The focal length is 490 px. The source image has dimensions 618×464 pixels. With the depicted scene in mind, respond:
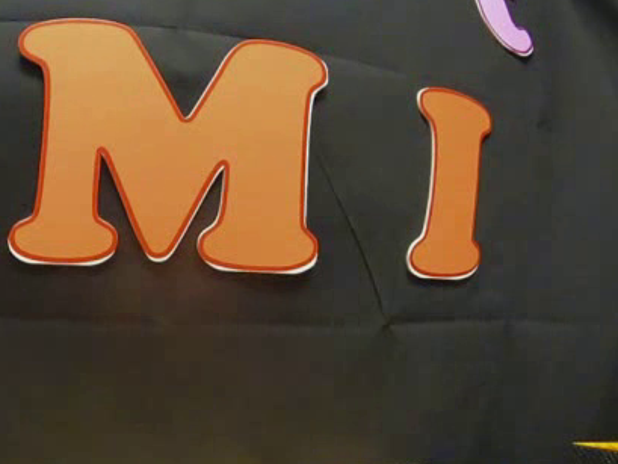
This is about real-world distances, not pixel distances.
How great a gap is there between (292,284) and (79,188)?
0.997 feet

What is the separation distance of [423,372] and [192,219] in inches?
18.92

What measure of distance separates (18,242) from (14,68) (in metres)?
0.243

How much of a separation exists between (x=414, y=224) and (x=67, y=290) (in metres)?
0.500

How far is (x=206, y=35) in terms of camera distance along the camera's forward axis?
0.568 meters

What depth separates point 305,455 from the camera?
703 mm

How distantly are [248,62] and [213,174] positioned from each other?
6.82 inches

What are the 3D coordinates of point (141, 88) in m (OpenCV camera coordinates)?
(-0.182, -0.196, 0.527)

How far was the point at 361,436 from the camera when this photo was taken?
2.428ft

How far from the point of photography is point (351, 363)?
27.49 inches

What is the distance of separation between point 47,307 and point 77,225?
120mm

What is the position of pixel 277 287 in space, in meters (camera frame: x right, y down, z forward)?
(-0.041, 0.081, 0.628)

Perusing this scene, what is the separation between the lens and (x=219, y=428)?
2.062ft

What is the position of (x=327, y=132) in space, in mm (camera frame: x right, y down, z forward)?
(32, -147, 644)

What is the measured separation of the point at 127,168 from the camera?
525 mm

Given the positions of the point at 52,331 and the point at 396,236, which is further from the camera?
the point at 396,236

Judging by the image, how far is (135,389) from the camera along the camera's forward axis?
0.564 m

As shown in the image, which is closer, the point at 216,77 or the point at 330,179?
the point at 216,77

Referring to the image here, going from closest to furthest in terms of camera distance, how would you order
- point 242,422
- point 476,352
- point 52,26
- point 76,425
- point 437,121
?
point 52,26 < point 76,425 < point 242,422 < point 437,121 < point 476,352

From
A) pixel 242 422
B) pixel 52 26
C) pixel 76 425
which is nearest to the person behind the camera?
pixel 52 26

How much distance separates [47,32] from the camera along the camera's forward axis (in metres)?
0.476

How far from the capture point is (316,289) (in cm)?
65.1

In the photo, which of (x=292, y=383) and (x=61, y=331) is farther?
(x=292, y=383)
